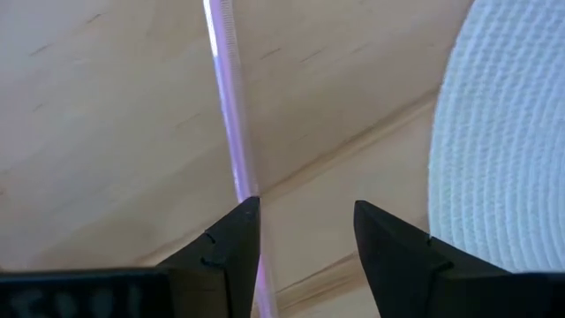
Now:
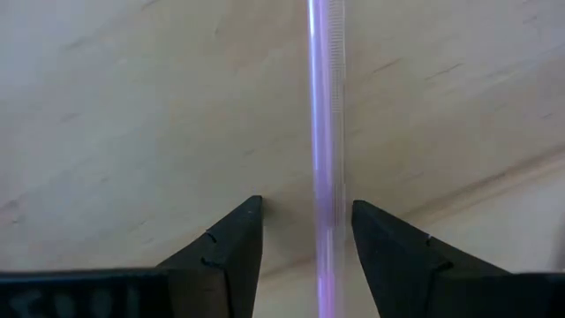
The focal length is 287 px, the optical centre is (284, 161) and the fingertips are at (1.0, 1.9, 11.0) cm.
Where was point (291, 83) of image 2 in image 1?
[202, 68]
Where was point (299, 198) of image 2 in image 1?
[219, 160]
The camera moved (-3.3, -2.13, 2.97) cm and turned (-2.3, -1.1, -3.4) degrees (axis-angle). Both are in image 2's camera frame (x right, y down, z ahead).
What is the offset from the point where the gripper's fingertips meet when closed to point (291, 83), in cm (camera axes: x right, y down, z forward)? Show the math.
Same point in image 1: (202, 68)
Lens distortion: small
Corrected for the turn = (202, 68) rotated by (2.3, 1.1, 3.4) degrees = (213, 51)
Parallax in x = 213 - 291 = -78 px
Pixels from centre = 213 - 284 = -71 px
Depth = (focal length * move right - pixels from centre * move ahead) / parallax = (287 * (-3.3) - (-71) * 2.97) / (-78) = (-947.1 - (-210.87)) / (-78) = -736.23 / (-78) = 9.4 cm
Right of the camera = (x - centre x) * depth / focal length = (291 - 284) * 9.4 / 287 = 0.2 cm
Down from the camera = (y - centre y) * depth / focal length = (83 - 161) * 9.4 / 287 = -2.6 cm
Offset = (right, down, depth) - fingertips = (0.2, -2.6, 9.4) - (1.0, 1.9, 11.0) = (-0.8, -4.5, -1.6) cm
Is that point where the fingertips would close? no
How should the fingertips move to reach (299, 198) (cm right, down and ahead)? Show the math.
Same point in image 1: (219, 160)
Lens distortion: small
Corrected for the turn = (219, 160) rotated by (2.3, 1.1, 3.4) degrees = (225, 145)
Parallax in x = 225 - 299 = -74 px
Pixels from centre = 225 - 284 = -59 px
Depth = (focal length * move right - pixels from centre * move ahead) / parallax = (287 * (-3.3) - (-59) * 2.97) / (-74) = (-947.1 - (-175.23)) / (-74) = -771.87 / (-74) = 10.4 cm
Right of the camera = (x - centre x) * depth / focal length = (299 - 284) * 10.4 / 287 = 0.5 cm
Down from the camera = (y - centre y) * depth / focal length = (198 - 161) * 10.4 / 287 = 1.3 cm
Offset = (right, down, depth) - fingertips = (0.5, 1.3, 10.4) - (1.0, 1.9, 11.0) = (-0.5, -0.6, -0.6) cm
Is that point where the fingertips would close? yes
